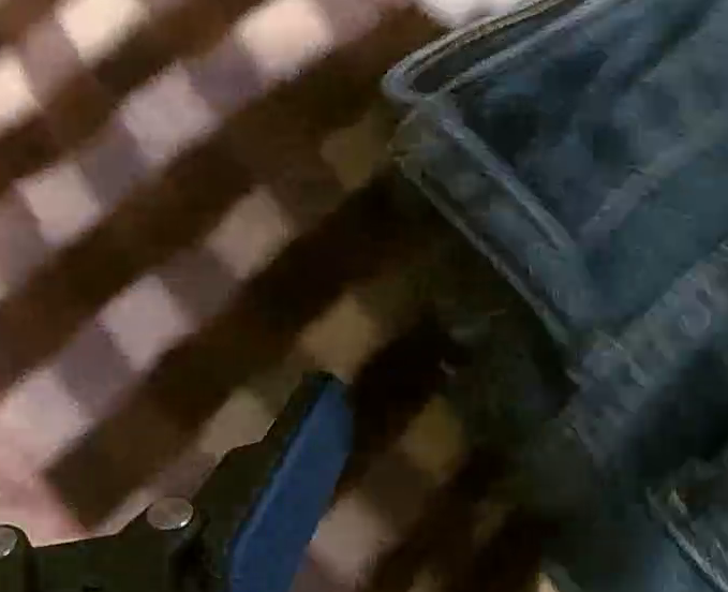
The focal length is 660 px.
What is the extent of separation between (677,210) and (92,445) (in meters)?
0.154

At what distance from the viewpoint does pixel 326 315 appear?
0.158 metres

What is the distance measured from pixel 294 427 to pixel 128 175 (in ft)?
0.268

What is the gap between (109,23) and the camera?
5.71 inches

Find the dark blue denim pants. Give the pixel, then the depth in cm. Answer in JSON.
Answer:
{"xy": [713, 225], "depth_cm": 14.3}

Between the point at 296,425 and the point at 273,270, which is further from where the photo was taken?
the point at 273,270

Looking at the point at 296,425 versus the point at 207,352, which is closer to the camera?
the point at 296,425

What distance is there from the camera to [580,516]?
0.151 m

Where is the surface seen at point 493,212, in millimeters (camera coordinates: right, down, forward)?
(26, -17, 130)

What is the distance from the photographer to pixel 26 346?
0.146 metres

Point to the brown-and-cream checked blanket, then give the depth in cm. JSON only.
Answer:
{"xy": [38, 75], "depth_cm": 14.3}

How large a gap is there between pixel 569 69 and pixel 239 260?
0.089 m

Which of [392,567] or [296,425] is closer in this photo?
[296,425]

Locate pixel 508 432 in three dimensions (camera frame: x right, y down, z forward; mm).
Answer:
(34, 34, 154)

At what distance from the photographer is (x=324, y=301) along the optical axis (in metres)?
0.157

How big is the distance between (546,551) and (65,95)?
0.557ft

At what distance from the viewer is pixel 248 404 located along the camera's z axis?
15.6 centimetres

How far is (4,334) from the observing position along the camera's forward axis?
0.145 meters

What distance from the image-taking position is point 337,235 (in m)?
0.157
